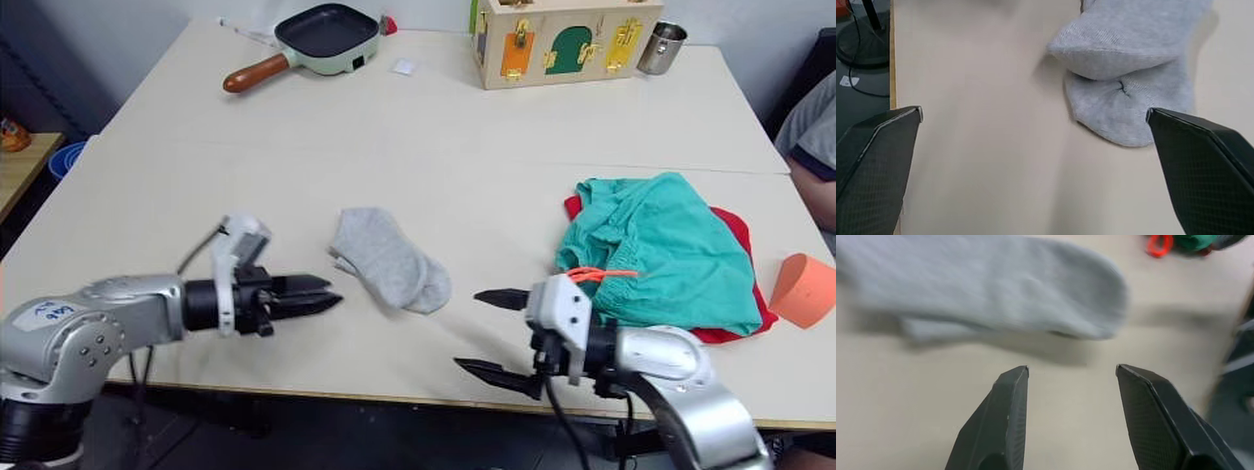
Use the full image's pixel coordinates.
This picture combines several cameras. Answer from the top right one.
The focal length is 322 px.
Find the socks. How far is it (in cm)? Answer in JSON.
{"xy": [1139, 56], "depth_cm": 18.7}
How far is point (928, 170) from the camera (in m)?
0.168
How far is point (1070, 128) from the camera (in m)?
0.184
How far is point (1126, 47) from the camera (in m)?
0.190
